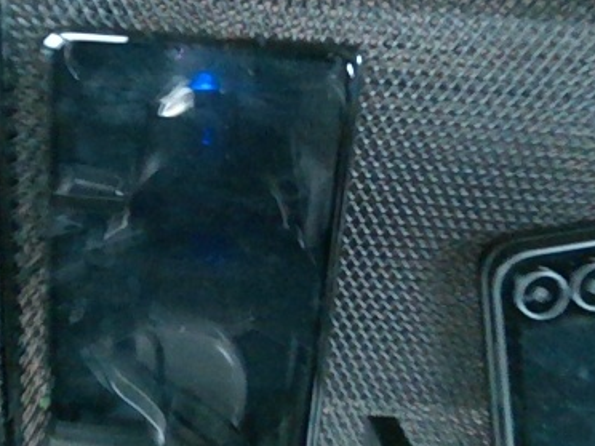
camera range to the long slim black phone at pixel [192, 299] (mm) = 204
depth of the point at [418, 246] (mm) = 291
depth of the point at [439, 326] (mm) = 302
true distance the long slim black phone at pixel [192, 299] to the point at [418, 246] (mm) = 126
d(the point at [439, 326], the point at [546, 208]) (mm) = 72
distance camera to the point at [80, 312] (mm) = 190
point-to-point distance the point at [333, 56]–the point at [280, 350] (mm) = 99
range delta the point at [546, 208] minus the point at [333, 56] (mm) = 102
